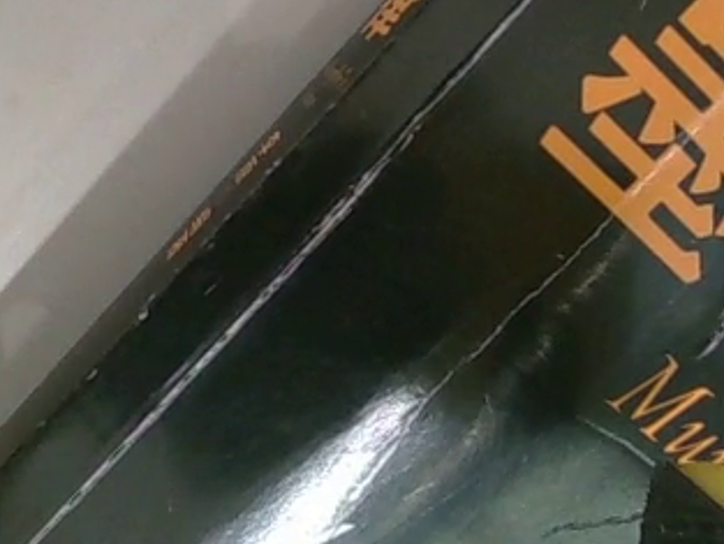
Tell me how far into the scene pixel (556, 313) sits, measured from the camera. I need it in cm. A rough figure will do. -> 10 cm
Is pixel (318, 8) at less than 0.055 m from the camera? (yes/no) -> no
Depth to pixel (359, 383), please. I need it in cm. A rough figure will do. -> 10 cm
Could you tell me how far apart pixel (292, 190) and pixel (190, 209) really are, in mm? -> 14 mm
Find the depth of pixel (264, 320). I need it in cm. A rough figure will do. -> 9 cm
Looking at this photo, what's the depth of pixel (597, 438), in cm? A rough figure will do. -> 11 cm
